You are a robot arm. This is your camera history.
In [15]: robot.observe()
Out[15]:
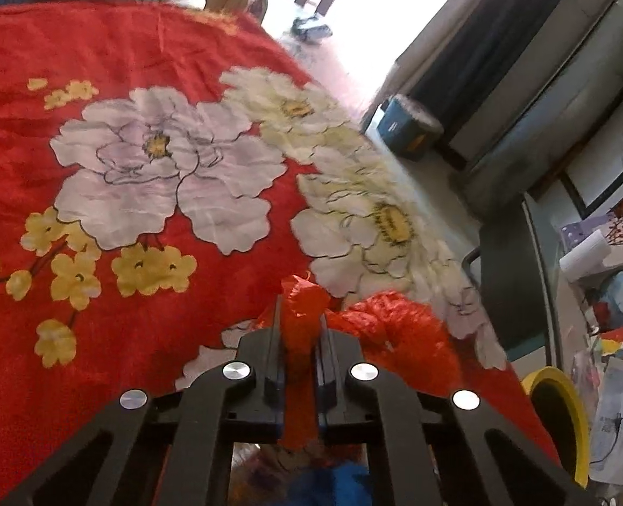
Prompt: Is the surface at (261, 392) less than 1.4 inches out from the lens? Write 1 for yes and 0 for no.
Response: 0

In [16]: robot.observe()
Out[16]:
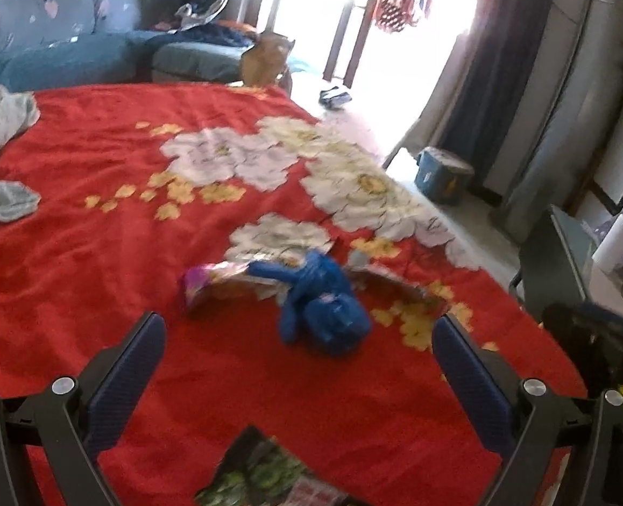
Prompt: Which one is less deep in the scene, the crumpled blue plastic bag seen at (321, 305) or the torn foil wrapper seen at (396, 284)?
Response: The crumpled blue plastic bag

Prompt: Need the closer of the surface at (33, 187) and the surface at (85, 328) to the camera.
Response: The surface at (85, 328)

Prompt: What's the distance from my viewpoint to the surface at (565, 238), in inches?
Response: ~35.9 inches

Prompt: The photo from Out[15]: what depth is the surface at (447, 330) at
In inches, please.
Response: ~9.0 inches

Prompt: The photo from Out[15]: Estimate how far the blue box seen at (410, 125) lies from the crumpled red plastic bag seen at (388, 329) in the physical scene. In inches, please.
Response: ~64.3 inches

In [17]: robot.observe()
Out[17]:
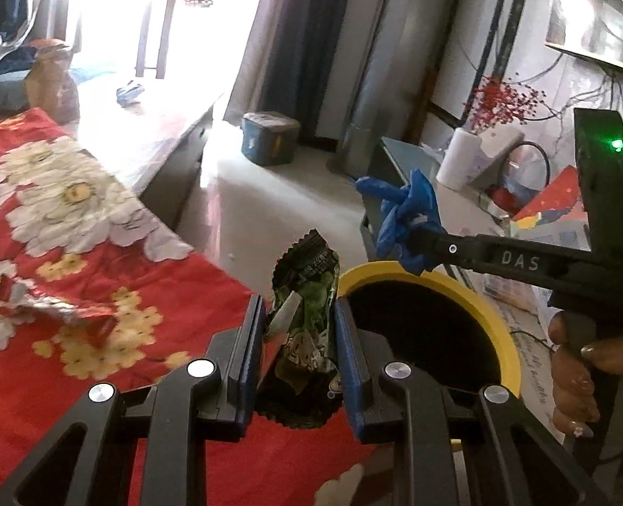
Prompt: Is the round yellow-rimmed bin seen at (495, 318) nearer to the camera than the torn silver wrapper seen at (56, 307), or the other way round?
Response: The torn silver wrapper

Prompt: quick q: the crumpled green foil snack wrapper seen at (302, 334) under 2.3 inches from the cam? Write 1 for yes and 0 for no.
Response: 0

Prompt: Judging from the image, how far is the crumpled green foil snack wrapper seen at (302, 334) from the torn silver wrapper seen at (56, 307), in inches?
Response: ~7.1 inches

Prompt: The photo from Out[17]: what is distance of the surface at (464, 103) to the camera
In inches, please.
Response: ~53.2 inches

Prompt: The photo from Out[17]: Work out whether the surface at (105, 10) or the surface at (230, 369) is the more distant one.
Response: The surface at (105, 10)

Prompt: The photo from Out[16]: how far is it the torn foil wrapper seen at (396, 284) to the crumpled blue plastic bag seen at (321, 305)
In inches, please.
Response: ~3.0 inches

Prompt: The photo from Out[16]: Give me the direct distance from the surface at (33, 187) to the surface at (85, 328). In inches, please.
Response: ~7.1 inches

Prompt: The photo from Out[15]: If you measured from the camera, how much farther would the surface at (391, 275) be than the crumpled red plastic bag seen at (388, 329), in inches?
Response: ~3.1 inches

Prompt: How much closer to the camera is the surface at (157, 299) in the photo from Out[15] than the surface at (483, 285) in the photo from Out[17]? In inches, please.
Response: 18.0 inches

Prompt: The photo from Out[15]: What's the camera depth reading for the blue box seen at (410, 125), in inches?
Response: ~61.2 inches

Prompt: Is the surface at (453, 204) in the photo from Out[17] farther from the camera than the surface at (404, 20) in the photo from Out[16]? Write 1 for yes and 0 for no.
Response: 0

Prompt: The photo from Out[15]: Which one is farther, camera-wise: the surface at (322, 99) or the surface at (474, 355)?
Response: The surface at (322, 99)

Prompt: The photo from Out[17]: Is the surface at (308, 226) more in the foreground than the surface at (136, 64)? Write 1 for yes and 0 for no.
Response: 1

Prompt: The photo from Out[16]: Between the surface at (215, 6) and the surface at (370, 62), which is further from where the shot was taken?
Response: The surface at (370, 62)

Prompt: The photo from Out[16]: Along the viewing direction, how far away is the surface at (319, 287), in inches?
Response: ~8.4 inches

